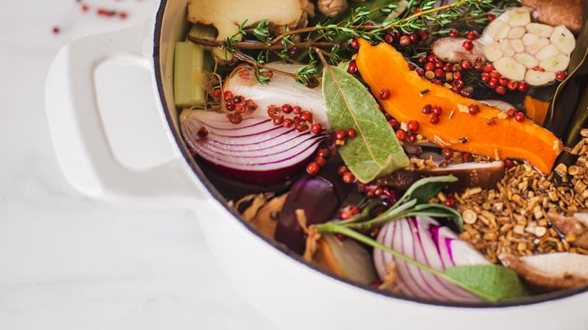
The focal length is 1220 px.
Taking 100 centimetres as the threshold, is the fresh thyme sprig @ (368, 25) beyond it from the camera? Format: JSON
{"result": false}

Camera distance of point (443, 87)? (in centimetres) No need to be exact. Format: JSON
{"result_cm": 52}

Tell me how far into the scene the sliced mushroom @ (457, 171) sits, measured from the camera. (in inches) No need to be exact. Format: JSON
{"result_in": 20}

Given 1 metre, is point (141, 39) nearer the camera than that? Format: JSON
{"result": true}

